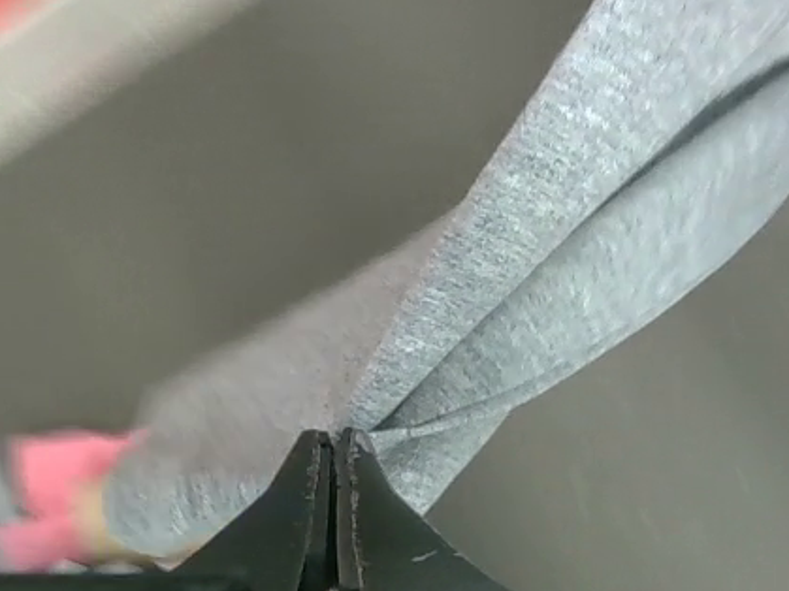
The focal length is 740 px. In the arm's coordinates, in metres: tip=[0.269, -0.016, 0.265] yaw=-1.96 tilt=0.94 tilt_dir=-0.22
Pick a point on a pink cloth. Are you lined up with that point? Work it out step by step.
Pink cloth: pixel (49, 465)
Spot straight below the gripper: (448, 414)
Error right in the image ≈ -0.228 m
Error up in the image ≈ -0.030 m
Image right, in the arm's axes = (cos(yaw), sin(yaw)) = (cos(-1.96), sin(-1.96)) = (-0.379, -0.925)
Image up, in the arm's axes = (-sin(yaw), cos(yaw)) = (0.925, -0.379)
Move = error right * image right + error up * image up = -0.228 * (-0.379, -0.925) + (-0.030) * (0.925, -0.379) = (0.059, 0.222) m
Target = tip + move = (0.269, -0.016) + (0.059, 0.222) = (0.328, 0.206) m
Length of the move = sqrt(0.059^2 + 0.222^2) = 0.230 m
Lined up (within 0.02 m)? 0.230 >= 0.02, so no
